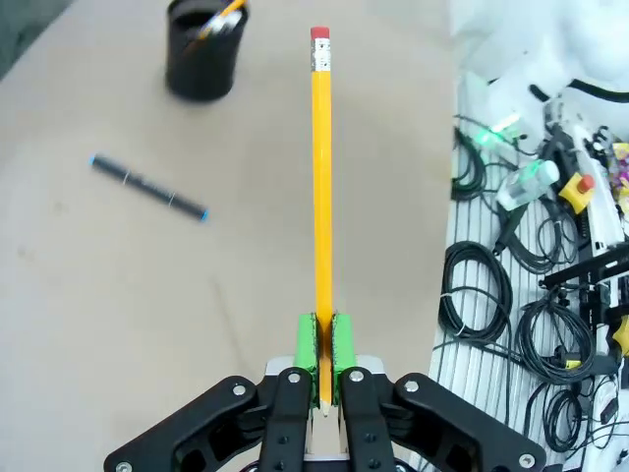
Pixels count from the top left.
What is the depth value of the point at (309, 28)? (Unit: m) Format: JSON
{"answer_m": 0.448}
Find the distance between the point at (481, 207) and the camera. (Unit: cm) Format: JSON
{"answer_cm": 65.5}
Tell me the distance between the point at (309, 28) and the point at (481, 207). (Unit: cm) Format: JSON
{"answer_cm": 46.4}
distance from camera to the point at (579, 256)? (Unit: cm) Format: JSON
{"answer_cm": 71.9}
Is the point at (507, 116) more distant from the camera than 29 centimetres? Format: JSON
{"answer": true}
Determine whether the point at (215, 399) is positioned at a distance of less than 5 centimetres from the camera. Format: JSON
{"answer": false}
